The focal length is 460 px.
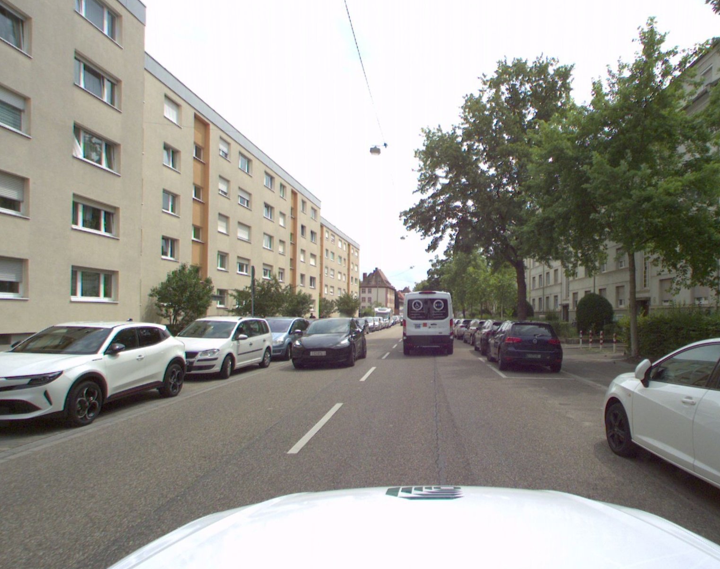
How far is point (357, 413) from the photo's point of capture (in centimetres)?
737

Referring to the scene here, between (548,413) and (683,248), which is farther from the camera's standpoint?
(683,248)

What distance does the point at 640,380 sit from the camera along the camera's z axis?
4392mm

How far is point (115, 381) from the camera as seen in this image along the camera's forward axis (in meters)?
8.19

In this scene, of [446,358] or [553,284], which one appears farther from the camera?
[553,284]

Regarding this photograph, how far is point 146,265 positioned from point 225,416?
22.2 metres

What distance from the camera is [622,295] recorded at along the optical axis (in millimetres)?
33885

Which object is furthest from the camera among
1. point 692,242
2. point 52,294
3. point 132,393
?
point 52,294

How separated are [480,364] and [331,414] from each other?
8.19m

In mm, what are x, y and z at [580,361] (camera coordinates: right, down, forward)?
(7934, 2704, 15464)

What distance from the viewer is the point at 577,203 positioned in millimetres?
15372

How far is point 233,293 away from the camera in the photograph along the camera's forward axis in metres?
37.4

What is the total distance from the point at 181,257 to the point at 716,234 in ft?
93.1

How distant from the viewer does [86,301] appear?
20.0 metres

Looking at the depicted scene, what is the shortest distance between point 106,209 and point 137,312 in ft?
15.4

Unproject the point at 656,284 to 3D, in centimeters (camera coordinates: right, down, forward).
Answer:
(1977, -6, 2829)

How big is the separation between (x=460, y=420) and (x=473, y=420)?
21cm

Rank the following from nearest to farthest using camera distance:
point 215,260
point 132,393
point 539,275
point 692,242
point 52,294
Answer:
point 132,393 < point 692,242 < point 52,294 < point 215,260 < point 539,275

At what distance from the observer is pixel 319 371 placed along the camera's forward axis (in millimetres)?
13607

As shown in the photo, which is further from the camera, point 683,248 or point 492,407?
point 683,248

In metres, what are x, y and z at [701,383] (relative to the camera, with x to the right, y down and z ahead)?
(2.89, 0.82, 3.50)

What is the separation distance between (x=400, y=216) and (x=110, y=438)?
26925 millimetres

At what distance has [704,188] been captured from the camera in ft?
39.0
